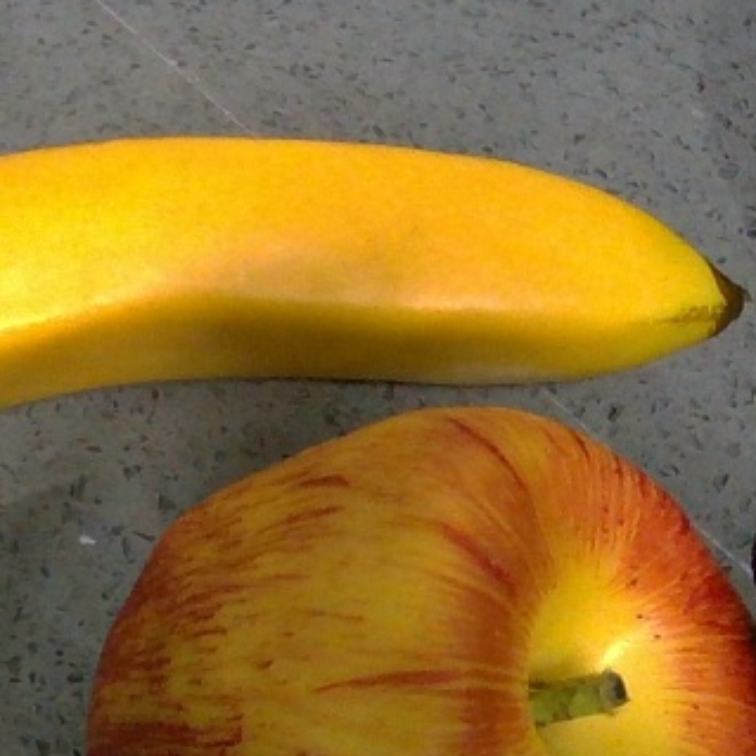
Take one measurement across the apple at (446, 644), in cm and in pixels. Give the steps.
Real span ≈ 6.4 cm
Edges: (105, 644), (754, 644)
Span in pixels = 754 - 105 = 649 px
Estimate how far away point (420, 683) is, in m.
0.077
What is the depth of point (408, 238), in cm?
14.1
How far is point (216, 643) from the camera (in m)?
0.082
